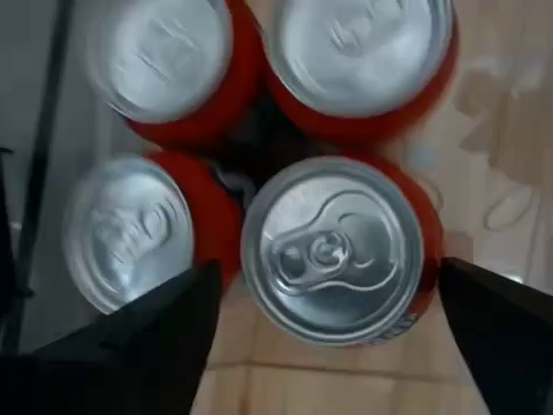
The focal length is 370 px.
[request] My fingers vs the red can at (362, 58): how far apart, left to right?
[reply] 0.008 m to the right, roughly.
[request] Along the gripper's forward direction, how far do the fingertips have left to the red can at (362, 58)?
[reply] Still 0.009 m.
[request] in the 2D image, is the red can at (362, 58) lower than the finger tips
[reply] No.
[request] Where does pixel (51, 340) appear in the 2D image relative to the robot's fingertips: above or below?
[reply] In the 2D image, pixel (51, 340) is below the robot's fingertips.
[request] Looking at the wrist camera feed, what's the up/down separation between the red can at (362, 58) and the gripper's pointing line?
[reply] 0.060 m up in the wrist view.
